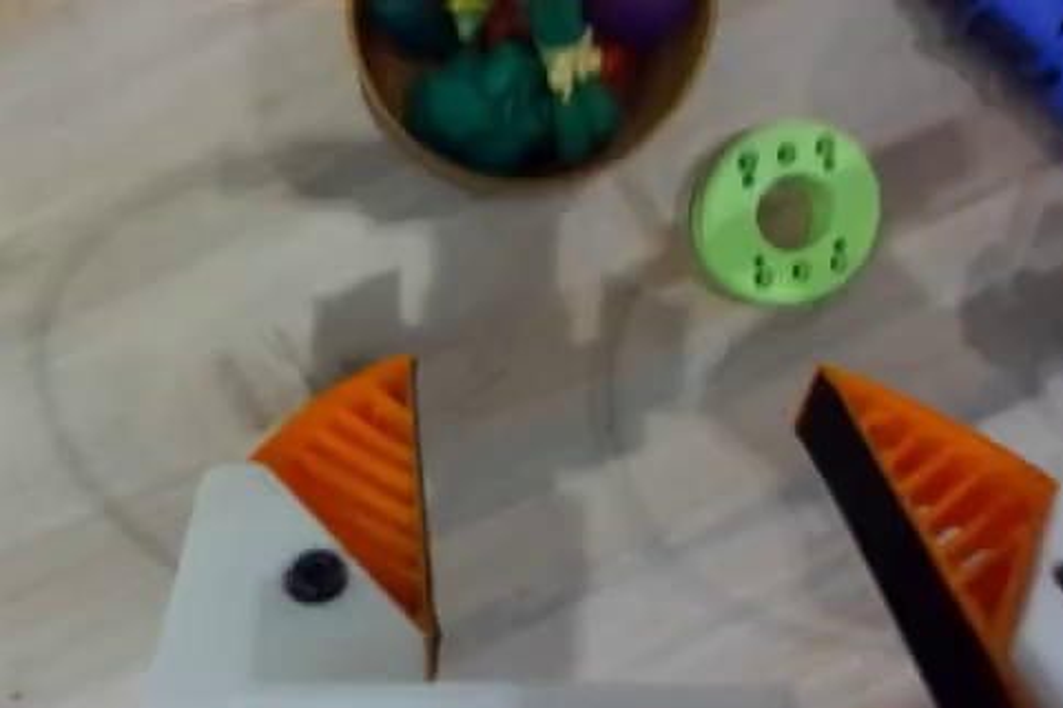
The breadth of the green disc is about 9.7cm.
